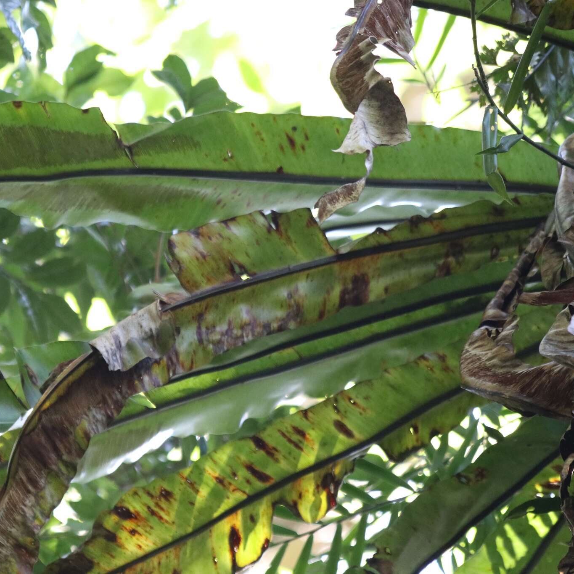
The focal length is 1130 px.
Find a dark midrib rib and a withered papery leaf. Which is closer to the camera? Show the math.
Dark midrib rib: at (356, 255), depth ≈ 141.1 cm
Withered papery leaf: at (502, 359), depth ≈ 115.3 cm
Comparison: 115.3 < 141.1
Answer: withered papery leaf
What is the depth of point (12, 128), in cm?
135.2
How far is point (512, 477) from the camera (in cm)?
139.5
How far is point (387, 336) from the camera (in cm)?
154.5
